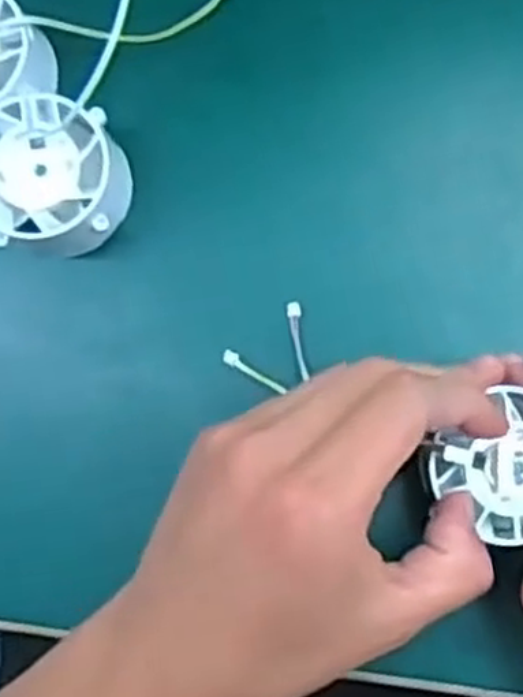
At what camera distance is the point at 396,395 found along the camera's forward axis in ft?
0.920

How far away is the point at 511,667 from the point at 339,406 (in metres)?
0.125

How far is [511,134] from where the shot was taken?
381 millimetres

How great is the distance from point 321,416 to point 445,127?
0.161 meters

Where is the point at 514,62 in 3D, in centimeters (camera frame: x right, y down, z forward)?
(9.8, -11.1, 37.6)

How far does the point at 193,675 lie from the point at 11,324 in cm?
24.2

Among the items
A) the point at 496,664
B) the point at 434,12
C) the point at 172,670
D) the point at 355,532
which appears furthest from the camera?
the point at 434,12

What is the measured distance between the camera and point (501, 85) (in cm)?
37.9

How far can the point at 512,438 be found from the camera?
308 mm

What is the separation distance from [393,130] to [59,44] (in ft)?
0.442

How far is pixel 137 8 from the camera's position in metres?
0.380

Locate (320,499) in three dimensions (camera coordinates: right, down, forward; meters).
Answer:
(0.016, 0.040, 0.268)

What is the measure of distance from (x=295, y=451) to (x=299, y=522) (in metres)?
0.020

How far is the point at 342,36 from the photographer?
15.32 inches

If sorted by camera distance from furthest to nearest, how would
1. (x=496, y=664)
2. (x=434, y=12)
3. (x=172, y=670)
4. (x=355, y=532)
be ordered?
(x=434, y=12) > (x=496, y=664) > (x=172, y=670) > (x=355, y=532)

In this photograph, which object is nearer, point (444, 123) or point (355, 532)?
point (355, 532)

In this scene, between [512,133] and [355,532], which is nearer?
[355,532]

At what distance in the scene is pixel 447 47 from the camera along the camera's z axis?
382 mm

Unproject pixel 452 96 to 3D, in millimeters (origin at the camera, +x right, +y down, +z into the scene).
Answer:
(76, -100, 387)

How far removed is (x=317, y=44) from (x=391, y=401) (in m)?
0.176

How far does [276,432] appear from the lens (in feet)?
0.931

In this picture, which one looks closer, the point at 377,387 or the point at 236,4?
the point at 377,387

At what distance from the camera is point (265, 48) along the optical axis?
0.391 metres
